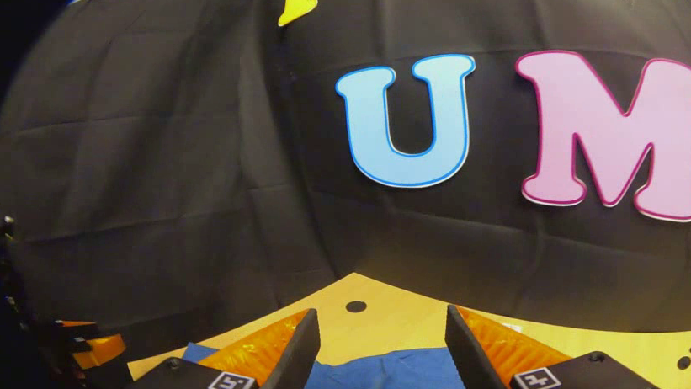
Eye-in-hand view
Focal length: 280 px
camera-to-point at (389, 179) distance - 61 centimeters
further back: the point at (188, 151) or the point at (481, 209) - the point at (188, 151)
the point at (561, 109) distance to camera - 32 centimeters
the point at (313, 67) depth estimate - 70 centimeters
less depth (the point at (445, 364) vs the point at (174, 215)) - the point at (445, 364)
